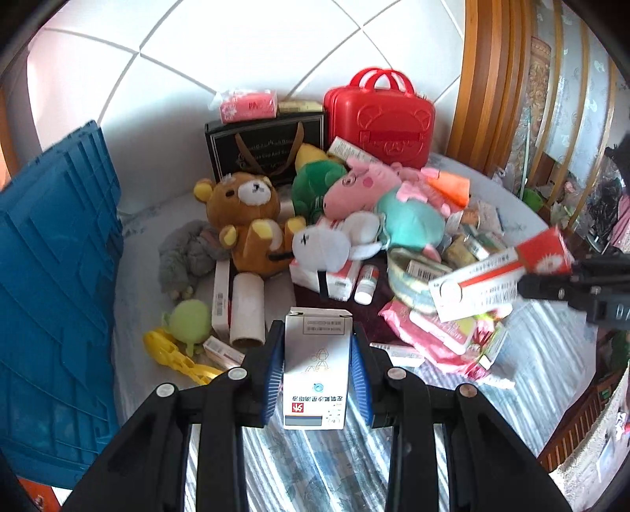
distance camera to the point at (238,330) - 281 mm.
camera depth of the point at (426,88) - 629 mm.
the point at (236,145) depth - 460 mm.
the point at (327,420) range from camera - 102 mm.
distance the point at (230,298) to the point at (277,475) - 237 mm.
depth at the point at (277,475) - 192 mm.
